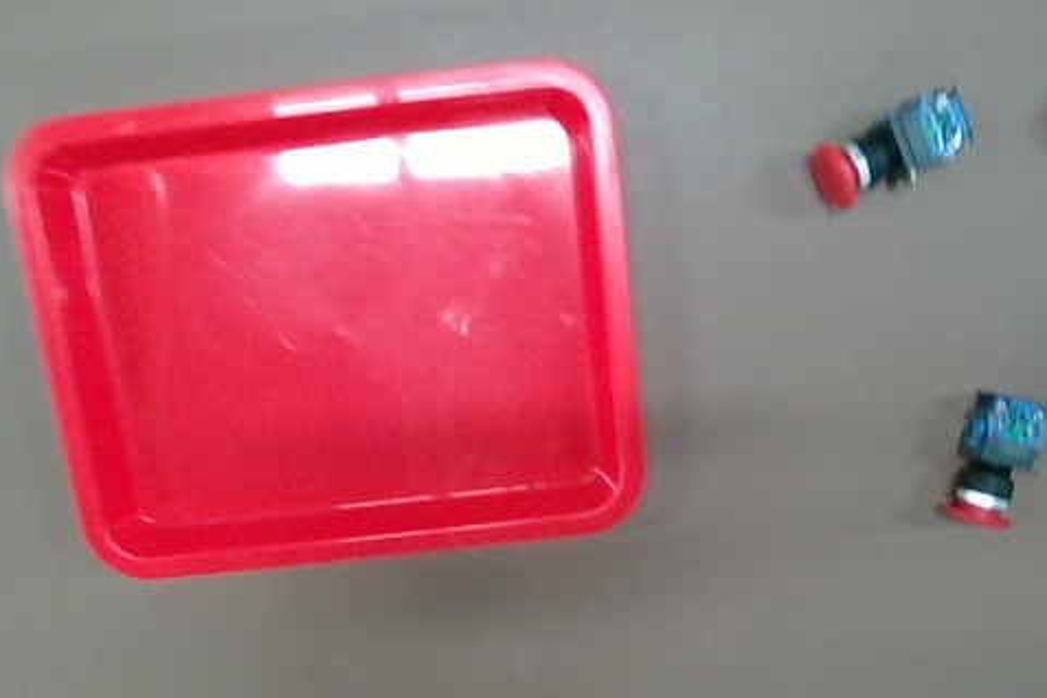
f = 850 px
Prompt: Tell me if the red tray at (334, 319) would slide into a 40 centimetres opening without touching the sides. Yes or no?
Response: Yes.

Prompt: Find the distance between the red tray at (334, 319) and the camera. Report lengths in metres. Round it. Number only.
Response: 0.50

